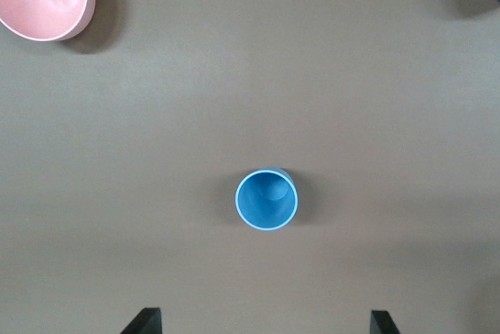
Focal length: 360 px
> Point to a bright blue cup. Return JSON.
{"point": [266, 200]}
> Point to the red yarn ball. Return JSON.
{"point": null}
